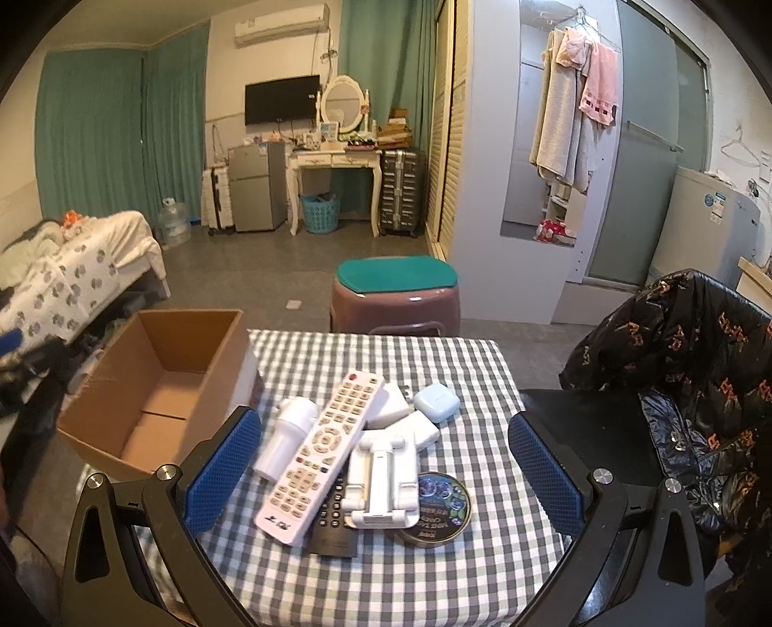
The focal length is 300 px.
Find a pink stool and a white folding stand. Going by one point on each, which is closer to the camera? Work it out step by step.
Pink stool: pixel (396, 299), depth ≈ 69.7 cm
White folding stand: pixel (384, 487), depth ≈ 23.7 cm
Comparison: 23.7 < 69.7
Answer: white folding stand
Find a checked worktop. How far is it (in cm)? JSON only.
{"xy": [386, 569], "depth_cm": 20.5}
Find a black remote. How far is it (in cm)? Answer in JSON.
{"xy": [336, 526], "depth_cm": 22.6}
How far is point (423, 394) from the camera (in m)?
0.365
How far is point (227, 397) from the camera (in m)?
0.274
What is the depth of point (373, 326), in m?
0.715
